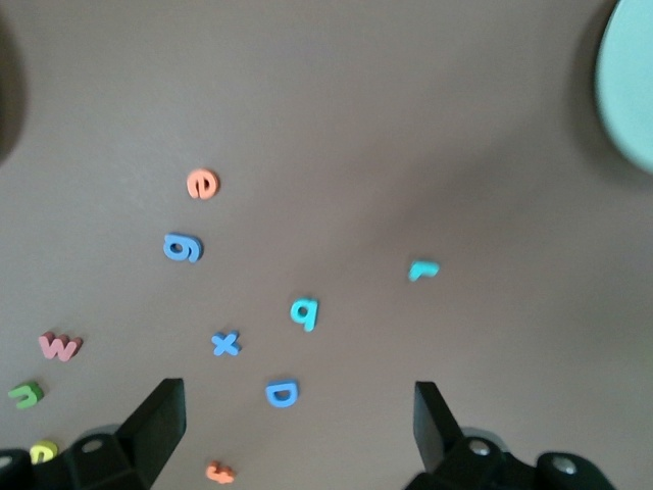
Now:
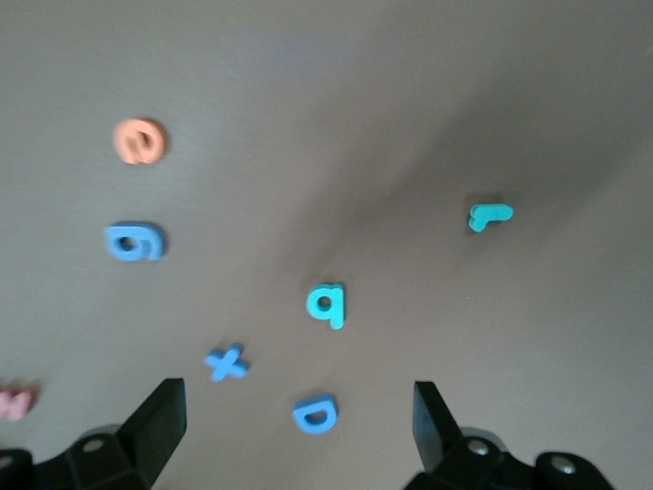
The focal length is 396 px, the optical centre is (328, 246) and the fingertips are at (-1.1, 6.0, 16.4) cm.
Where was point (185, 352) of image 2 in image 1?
[198, 330]
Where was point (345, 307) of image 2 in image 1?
[316, 317]
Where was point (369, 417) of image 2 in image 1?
[321, 400]
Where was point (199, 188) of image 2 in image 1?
[233, 219]
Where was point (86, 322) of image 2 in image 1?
[134, 297]
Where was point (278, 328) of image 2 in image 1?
[267, 323]
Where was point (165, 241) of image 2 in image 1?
[202, 250]
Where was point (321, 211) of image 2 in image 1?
[311, 249]
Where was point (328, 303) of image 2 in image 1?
[305, 312]
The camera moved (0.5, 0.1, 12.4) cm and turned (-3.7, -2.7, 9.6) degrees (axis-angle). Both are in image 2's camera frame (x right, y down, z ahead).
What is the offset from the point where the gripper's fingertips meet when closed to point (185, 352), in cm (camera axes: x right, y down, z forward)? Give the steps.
In image 1: (198, 330)
Lens distortion: small
Corrected for the turn = (198, 330) rotated by (3.7, 2.7, -9.6) degrees = (233, 321)
Disparity in x = 233 - 185 = 48 px
Pixels from centre = 233 - 328 = -95 px
Depth = (focal length * move right - pixels from centre * move ahead) / disparity = (396 * 0.5 - (-95) * 12.4) / 48 = (198 - (-1178)) / 48 = 1376 / 48 = 28.7 cm
Right of the camera = (x - centre x) * depth / focal length = (185 - 328) * 28.7 / 396 = -10.4 cm
Down from the camera = (y - centre y) * depth / focal length = (352 - 246) * 28.7 / 396 = 7.7 cm
From the fingertips = (right, down, depth) - fingertips = (-10.4, 7.7, 28.7) - (-1.1, 6.0, 16.4) = (-9.3, 1.7, 12.3) cm
Would the fingertips close on that exact spot? no
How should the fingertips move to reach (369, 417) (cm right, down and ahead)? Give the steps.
In image 1: (321, 400)
Lens distortion: small
Corrected for the turn = (321, 400) rotated by (3.7, 2.7, -9.6) degrees = (363, 369)
Disparity in y = 369 - 417 = -48 px
Pixels from centre = 369 - 246 = 123 px
Depth = (focal length * move down - pixels from centre * move ahead) / disparity = (396 * 0.1 - 123 * 12.4) / (-48) = (39.6 - 1525.2) / (-48) = -1485.6 / (-48) = 30.9 cm
Right of the camera = (x - centre x) * depth / focal length = (369 - 328) * 30.9 / 396 = 3.2 cm
Down from the camera = (y - centre y) * depth / focal length = (417 - 246) * 30.9 / 396 = 13.3 cm
From the fingertips = (right, down, depth) - fingertips = (3.2, 13.3, 30.9) - (-1.1, 6.0, 16.4) = (4.3, 7.3, 14.5) cm
Would the fingertips close on that exact spot? no
